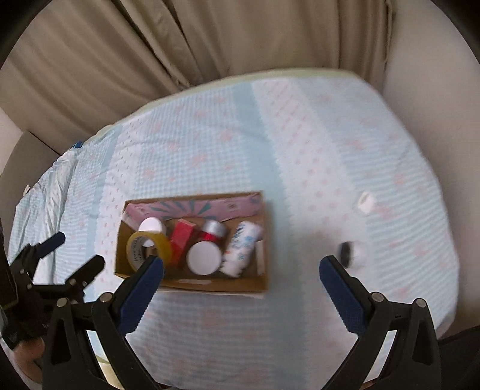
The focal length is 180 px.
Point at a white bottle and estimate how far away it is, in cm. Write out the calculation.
Location: (237, 255)
Edge pixels: (228, 275), (253, 223)
Apparent size = sqrt((253 - 228)^2 + (275 - 223)^2) = 58 px
Physical size ≈ 10.6 cm
Depth = focal length * physical size / apparent size = 180 * 10.6 / 58 = 32.9 cm
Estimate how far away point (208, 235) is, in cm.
35.2
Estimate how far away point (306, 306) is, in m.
0.290
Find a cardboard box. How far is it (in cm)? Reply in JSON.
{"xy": [254, 279], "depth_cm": 30.8}
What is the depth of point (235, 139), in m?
0.473
